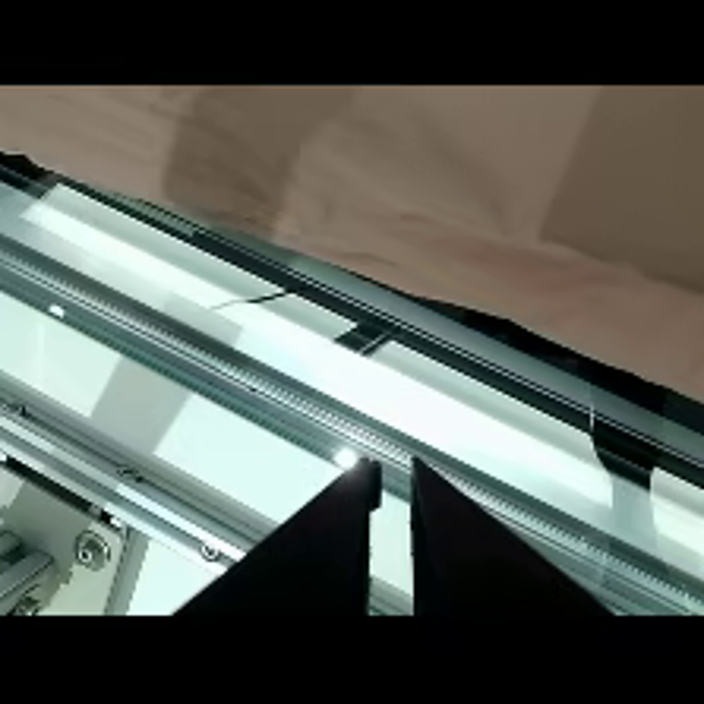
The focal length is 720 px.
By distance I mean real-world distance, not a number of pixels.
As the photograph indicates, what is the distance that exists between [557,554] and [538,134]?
0.184 metres

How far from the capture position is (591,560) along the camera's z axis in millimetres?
331

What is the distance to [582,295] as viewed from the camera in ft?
0.940

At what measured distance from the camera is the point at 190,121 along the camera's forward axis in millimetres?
329

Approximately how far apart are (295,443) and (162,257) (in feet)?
0.368

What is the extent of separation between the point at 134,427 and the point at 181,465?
0.104 ft

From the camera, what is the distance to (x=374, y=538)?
0.352 m

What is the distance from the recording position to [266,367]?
350 mm

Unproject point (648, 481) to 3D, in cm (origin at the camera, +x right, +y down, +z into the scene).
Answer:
(12.8, 5.6, 32.0)

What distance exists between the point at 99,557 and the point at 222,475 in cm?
7.6

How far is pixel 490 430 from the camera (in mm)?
331

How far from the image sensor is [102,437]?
0.371 meters

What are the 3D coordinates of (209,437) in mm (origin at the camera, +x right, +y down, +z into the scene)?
(-72, 43, 360)

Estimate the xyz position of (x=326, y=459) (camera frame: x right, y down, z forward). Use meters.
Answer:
(-0.012, 0.052, 0.349)

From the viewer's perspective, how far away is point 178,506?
0.358 m

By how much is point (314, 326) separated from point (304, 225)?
0.047 metres

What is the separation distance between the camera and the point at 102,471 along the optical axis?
1.169ft

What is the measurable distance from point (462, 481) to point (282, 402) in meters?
0.093
